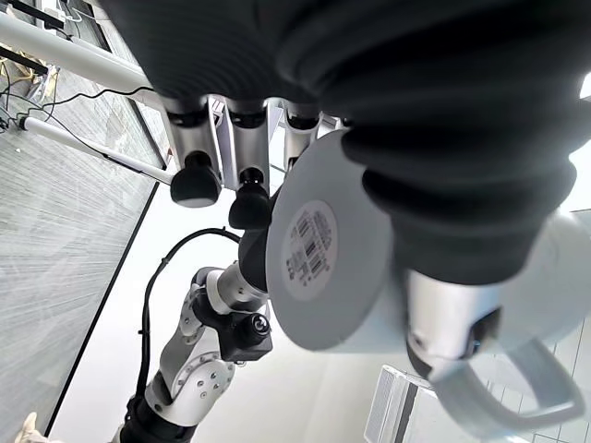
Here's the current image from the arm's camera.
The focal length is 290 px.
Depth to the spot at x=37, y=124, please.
43.9 in.
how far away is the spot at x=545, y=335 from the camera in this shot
3.6 in.
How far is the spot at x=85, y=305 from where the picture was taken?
83.2 in.
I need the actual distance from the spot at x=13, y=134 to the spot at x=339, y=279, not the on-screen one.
57.7 in.
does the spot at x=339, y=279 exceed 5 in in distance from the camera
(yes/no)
No.
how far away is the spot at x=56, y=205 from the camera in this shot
56.0 in.
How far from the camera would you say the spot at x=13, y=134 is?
40.7 in.
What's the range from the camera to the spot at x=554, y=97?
2.0 in.
